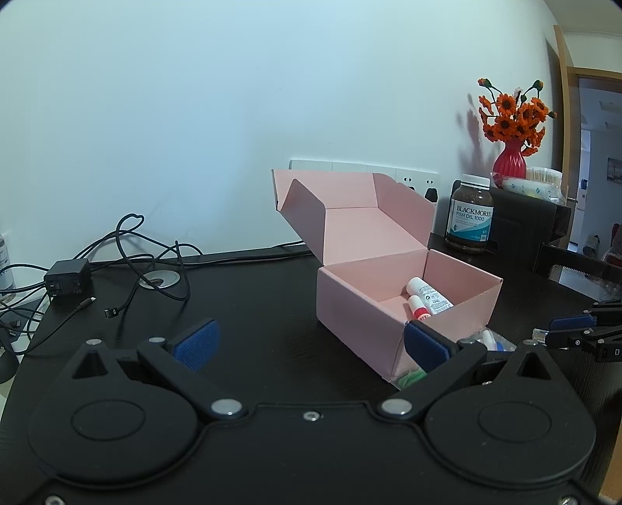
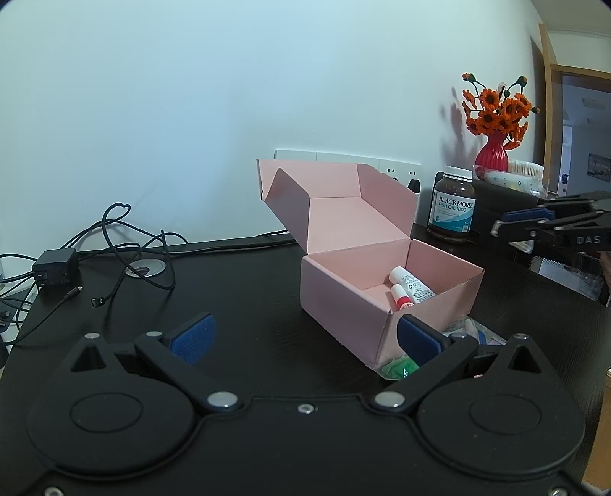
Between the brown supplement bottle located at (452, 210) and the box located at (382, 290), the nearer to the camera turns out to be the box.
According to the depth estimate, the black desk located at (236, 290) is 33 cm from the camera.
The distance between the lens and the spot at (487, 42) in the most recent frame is 73 cm.
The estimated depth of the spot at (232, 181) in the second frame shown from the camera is 48 cm.
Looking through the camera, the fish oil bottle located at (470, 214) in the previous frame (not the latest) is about 53 cm away.
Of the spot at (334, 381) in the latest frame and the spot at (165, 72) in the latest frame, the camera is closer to the spot at (334, 381) in the latest frame.
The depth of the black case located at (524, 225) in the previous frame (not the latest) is 51 cm.
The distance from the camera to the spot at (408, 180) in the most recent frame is 69 cm.
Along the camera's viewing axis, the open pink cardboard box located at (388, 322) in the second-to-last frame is 20 cm out.
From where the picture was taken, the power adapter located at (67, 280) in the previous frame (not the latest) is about 27 cm away.
